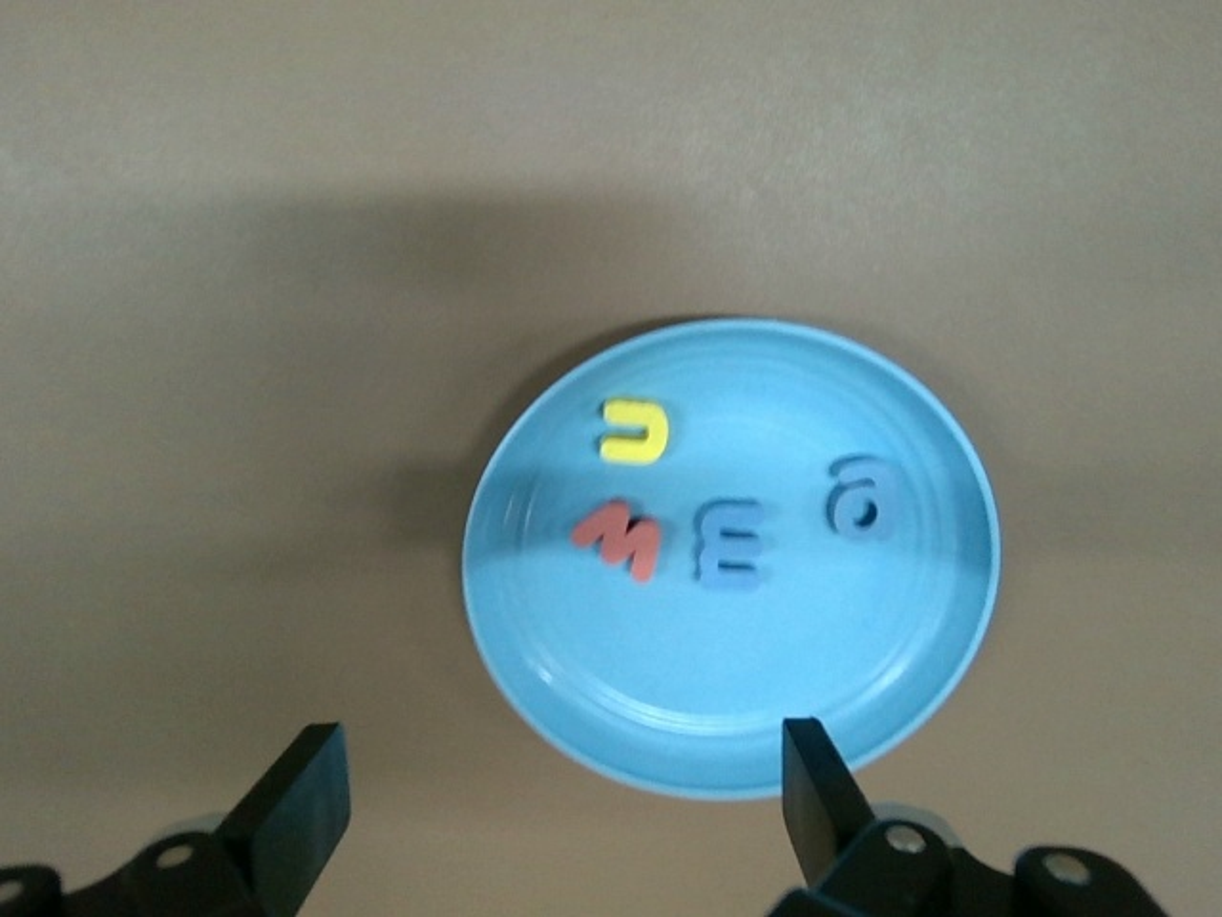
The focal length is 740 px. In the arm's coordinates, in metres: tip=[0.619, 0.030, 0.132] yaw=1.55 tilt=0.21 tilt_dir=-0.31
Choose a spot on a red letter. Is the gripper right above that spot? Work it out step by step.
Red letter: pixel (625, 543)
Where the gripper would land: (602, 514)
Offset right in the image ~ 0.008 m
Offset up in the image ~ -0.012 m
Image right, in the arm's axes = (cos(yaw), sin(yaw)) = (cos(1.55), sin(1.55)) = (0.021, 1.000)
Image up, in the arm's axes = (-sin(yaw), cos(yaw)) = (-1.000, 0.021)
Move = offset right * image right + offset up * image up = 0.008 * (0.021, 1.000) + (-0.012) * (-1.000, 0.021) = (0.012, 0.008) m
New position = tip + move = (0.619, 0.030) + (0.012, 0.008) = (0.631, 0.038) m
Distance to move = sqrt(0.012**2 + 0.008**2) = 0.014 m
Lined up (within 0.02 m)? 0.014 < 0.02, so yes
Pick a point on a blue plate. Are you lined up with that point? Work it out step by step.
Blue plate: pixel (799, 497)
Where the gripper would land: (602, 514)
Offset right in the image ~ 0.075 m
Offset up in the image ~ 0.006 m
Image right, in the arm's axes = (cos(yaw), sin(yaw)) = (cos(1.55), sin(1.55)) = (0.021, 1.000)
Image up, in the arm's axes = (-sin(yaw), cos(yaw)) = (-1.000, 0.021)
Move = offset right * image right + offset up * image up = 0.075 * (0.021, 1.000) + 0.006 * (-1.000, 0.021) = (-0.004, 0.075) m
New position = tip + move = (0.619, 0.030) + (-0.004, 0.075) = (0.615, 0.105) m
Distance to move = sqrt((-0.004)**2 + 0.075**2) = 0.075 m
Lined up (within 0.02 m)? 0.075 >= 0.02, so no
